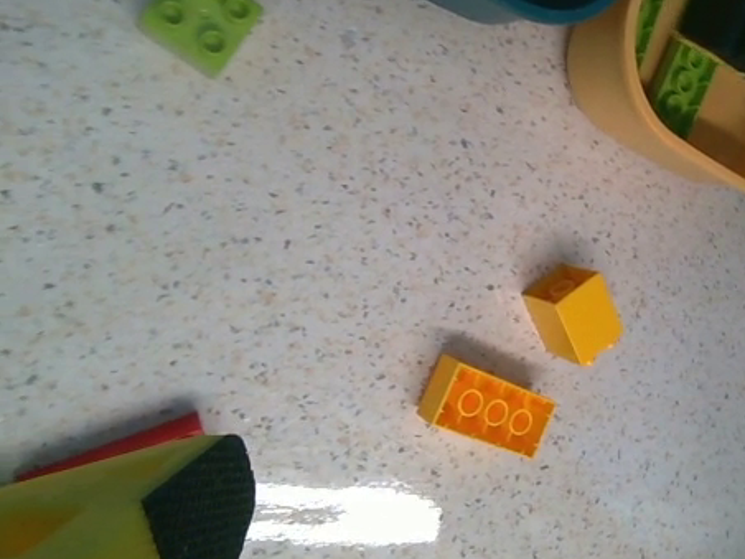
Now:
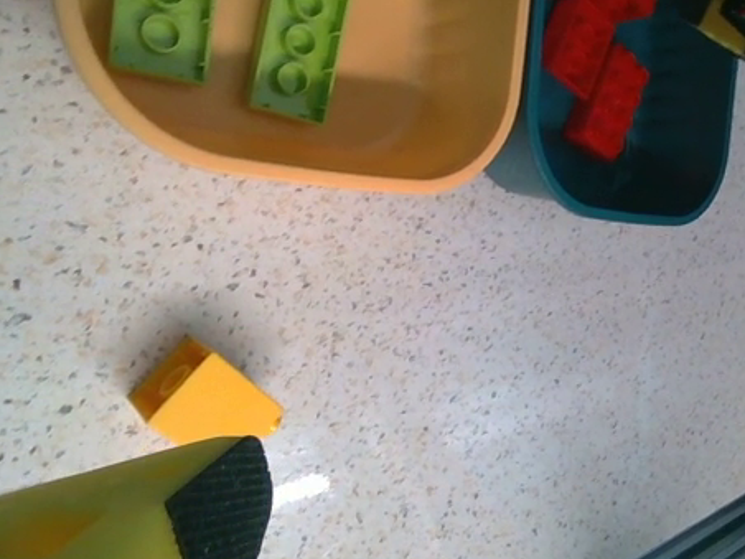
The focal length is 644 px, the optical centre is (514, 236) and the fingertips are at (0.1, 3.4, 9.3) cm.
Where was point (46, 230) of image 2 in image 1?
[516, 164]
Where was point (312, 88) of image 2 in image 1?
[681, 116]
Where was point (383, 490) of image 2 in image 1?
[639, 439]
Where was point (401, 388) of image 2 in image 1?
[670, 362]
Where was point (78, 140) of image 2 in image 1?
[546, 112]
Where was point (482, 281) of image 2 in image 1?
[739, 299]
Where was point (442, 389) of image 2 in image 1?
[695, 375]
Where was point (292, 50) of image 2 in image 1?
[678, 87]
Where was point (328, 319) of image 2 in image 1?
[641, 287]
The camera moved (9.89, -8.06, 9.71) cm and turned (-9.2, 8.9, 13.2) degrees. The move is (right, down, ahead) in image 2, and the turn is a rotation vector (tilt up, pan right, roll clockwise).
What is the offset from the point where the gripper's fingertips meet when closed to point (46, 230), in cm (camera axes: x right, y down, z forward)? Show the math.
Match in image 1: (516, 164)
Lens distortion: small
Corrected for the turn = (516, 164) rotated by (9.2, -8.9, -13.2) degrees = (385, 69)
Parallax in x = 385 − 46 = 339 px
Pixels from centre = 385 − 514 = -129 px
Depth = (focal length × move right − pixels from centre × move ahead) ÷ parallax = (644 × 9.89 − (-129) × 9.71) ÷ 339 = (6369.16 − (-1252.59)) ÷ 339 = 7621.75 ÷ 339 = 22.5 cm
Right of the camera ≈ -16.6 cm
Down from the camera ≈ -0.2 cm
Offset = (right, down, depth) − fingertips = (-16.6, -0.2, 22.5) − (0.1, 3.4, 9.3) = (-16.7, -3.6, 13.2) cm
Would closing now pinch that exact spot? no
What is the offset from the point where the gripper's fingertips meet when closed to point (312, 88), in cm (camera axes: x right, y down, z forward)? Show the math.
Match in image 1: (681, 116)
Lens distortion: small
Corrected for the turn = (681, 116) rotated by (9.2, -8.9, -13.2) degrees = (539, -15)
Parallax in x = 539 − 312 = 227 px
Pixels from centre = 539 − 514 = 25 px
Depth = (focal length × move right − pixels from centre × move ahead) ÷ parallax = (644 × 9.89 − 25 × 9.71) ÷ 227 = (6369.16 − 242.75) ÷ 227 = 6126.41 ÷ 227 = 27.0 cm
Right of the camera = (x − centre x) × depth ÷ focal length = (312 − 514) × 27.0 ÷ 644 = -8.5 cm
Down from the camera = (y − centre y) × depth ÷ focal length = (88 − 236) × 27.0 ÷ 644 = -6.2 cm
Offset = (right, down, depth) − fingertips = (-8.5, -6.2, 27.0) − (0.1, 3.4, 9.3) = (-8.6, -9.6, 17.7) cm
Would closing now pinch that exact spot? no
